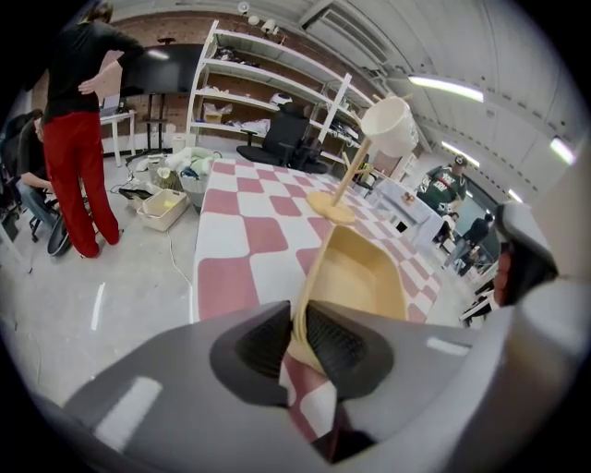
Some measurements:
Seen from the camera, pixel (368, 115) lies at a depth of 211 millimeters.
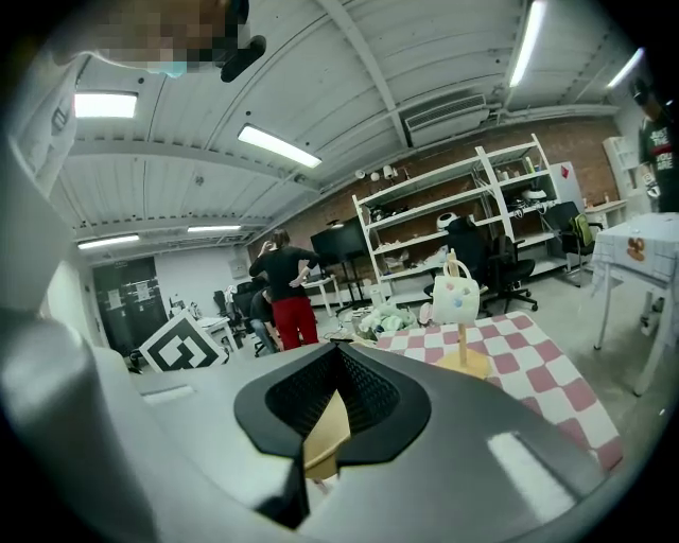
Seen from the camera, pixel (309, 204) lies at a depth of 3494 millimeters.
